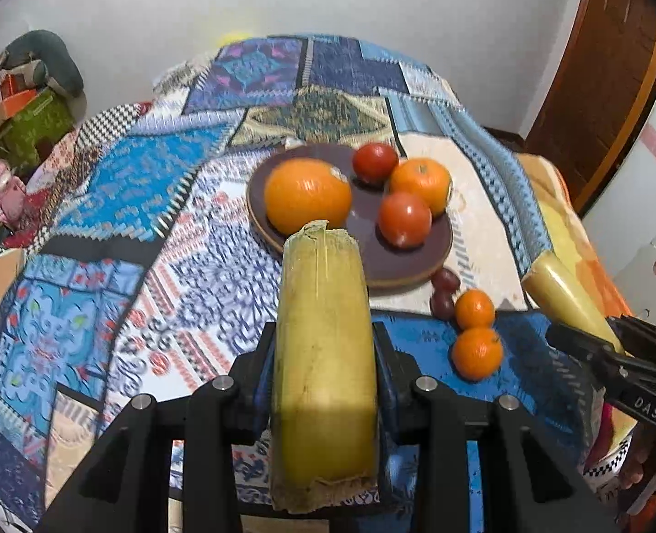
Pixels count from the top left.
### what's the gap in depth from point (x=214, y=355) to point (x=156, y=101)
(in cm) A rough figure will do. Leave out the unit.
32

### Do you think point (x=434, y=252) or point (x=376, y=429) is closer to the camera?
point (x=376, y=429)

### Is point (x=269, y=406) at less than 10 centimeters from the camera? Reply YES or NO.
YES

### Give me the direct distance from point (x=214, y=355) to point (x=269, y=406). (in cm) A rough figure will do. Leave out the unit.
9

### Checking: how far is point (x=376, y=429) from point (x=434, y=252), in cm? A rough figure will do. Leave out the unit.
18

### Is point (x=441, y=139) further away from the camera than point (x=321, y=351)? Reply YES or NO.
YES

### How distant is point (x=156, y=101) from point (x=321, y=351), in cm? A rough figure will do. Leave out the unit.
68

